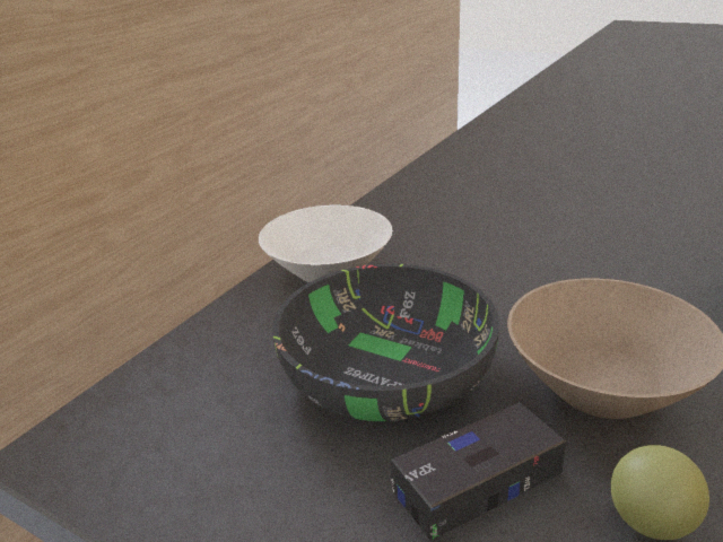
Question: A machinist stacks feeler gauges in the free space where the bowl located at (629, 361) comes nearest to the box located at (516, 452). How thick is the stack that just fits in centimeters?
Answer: 2 centimetres.

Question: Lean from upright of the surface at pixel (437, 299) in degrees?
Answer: 22°.

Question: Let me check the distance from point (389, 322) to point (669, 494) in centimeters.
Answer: 21 centimetres.

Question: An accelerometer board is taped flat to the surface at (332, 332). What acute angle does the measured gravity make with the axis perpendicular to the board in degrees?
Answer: 41°.

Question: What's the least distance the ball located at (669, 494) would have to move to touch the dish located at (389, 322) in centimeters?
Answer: 8 centimetres.

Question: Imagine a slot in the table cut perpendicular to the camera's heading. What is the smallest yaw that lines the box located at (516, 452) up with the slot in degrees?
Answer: 29°.

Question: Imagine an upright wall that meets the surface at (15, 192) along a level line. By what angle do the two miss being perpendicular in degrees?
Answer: 90°.

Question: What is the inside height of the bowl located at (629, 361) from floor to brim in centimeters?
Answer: 3 centimetres.

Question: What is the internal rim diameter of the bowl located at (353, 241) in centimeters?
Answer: 10 centimetres.

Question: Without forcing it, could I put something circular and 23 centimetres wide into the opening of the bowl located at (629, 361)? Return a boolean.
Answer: False

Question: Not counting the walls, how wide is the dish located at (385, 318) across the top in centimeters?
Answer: 12 centimetres.

